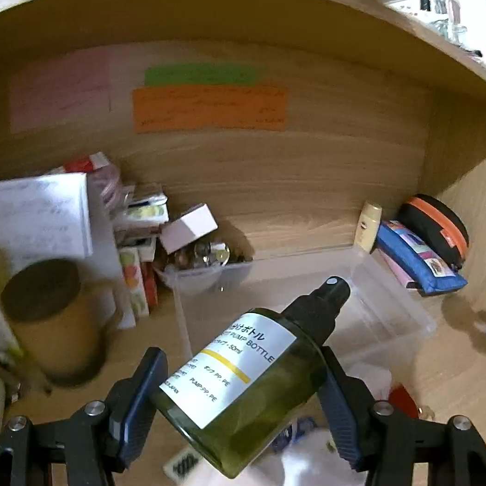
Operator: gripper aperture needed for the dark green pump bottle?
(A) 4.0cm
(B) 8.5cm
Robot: (A)
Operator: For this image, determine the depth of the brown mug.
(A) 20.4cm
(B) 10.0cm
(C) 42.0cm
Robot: (A)
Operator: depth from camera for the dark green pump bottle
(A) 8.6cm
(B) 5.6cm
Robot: (A)
